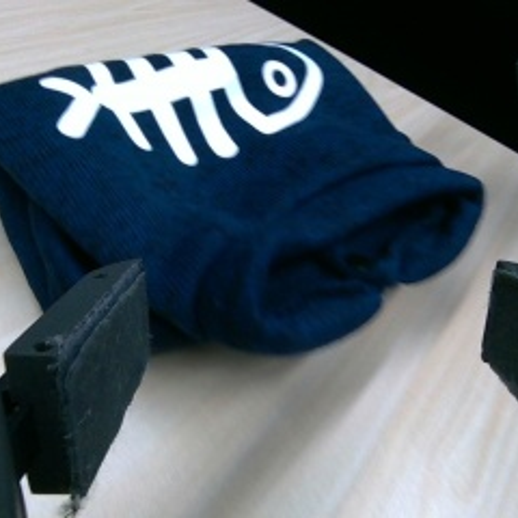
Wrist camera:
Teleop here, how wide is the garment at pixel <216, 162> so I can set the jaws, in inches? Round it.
8 inches.
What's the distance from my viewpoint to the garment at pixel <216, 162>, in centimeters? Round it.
21 centimeters.
